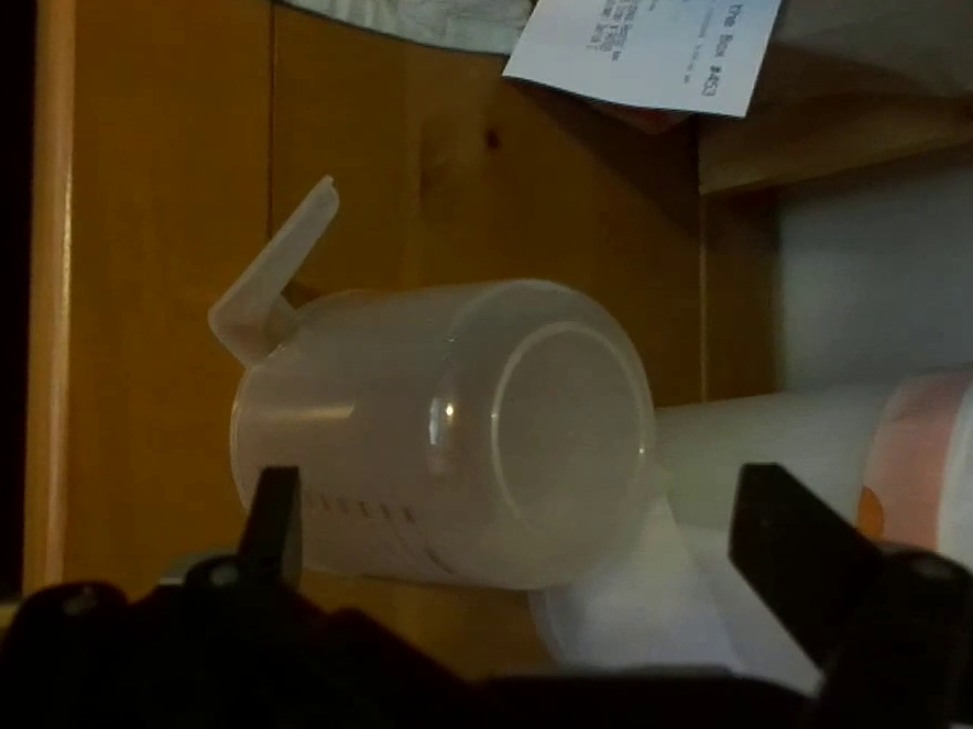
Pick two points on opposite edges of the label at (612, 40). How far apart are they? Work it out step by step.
True span ≈ 12.1 cm
Opposite edges: (523, 32), (764, 54)
Span in the image = √((764 - 523)² + (54 - 32)²) = 242 px
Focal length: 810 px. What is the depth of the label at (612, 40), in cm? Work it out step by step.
Depth = focal length · true span / span in the image = 810 · 12.1 / 242 = 40.5 cm
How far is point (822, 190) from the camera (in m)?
0.553
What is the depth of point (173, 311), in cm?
31.2
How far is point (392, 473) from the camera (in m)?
0.233
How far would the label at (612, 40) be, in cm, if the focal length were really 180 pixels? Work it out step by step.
Depth = focal length · true span / span in the image = 180 · 12.1 / 242 = 9.0 cm
